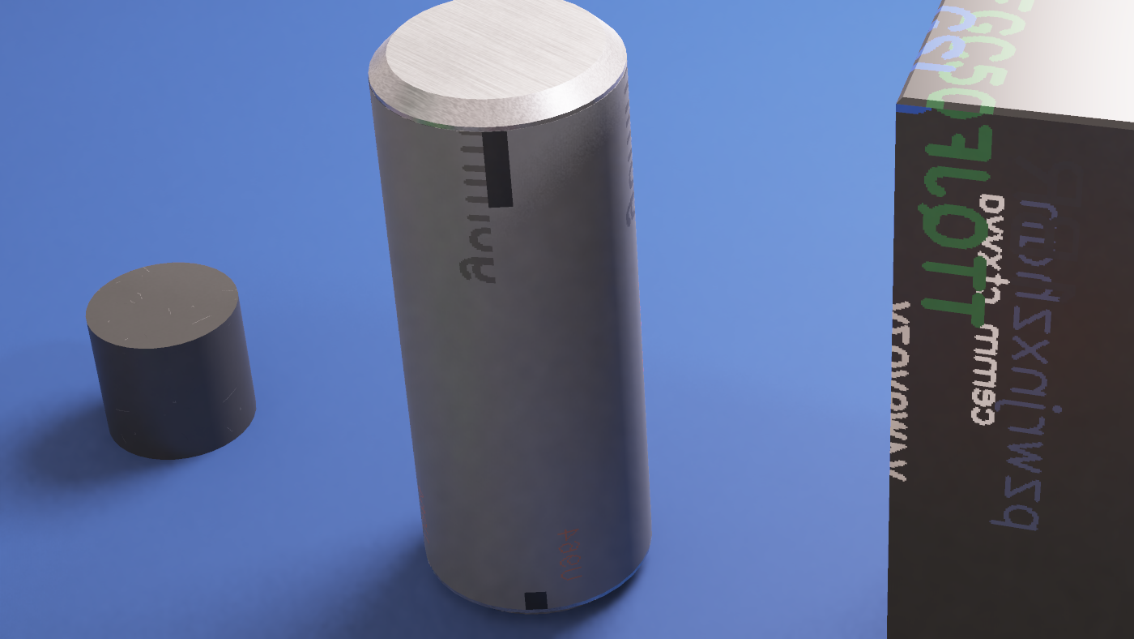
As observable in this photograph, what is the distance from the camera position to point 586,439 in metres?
0.53

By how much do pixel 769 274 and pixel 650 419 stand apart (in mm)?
71

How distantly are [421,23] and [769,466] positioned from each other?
153mm

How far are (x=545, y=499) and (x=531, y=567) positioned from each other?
0.02 m

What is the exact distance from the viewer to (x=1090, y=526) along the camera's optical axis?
1.275 ft

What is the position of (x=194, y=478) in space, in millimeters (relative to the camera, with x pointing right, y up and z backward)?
(-92, -39, -611)

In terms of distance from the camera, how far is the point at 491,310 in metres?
0.51

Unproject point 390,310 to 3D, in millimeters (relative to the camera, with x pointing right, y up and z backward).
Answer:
(-47, 2, -666)

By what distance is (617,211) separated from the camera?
1.679ft

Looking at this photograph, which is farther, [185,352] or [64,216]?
[64,216]

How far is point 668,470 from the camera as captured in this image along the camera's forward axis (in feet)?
1.98

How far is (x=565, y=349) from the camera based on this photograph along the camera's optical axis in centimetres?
51.8

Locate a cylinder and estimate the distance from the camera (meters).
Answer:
(172, 360), 0.601 meters

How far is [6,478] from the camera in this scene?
61.6 cm

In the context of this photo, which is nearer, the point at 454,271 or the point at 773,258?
the point at 454,271

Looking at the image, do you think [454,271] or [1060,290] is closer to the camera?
[1060,290]

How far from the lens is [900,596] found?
40.9 centimetres

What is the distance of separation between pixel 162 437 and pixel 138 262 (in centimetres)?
9.4
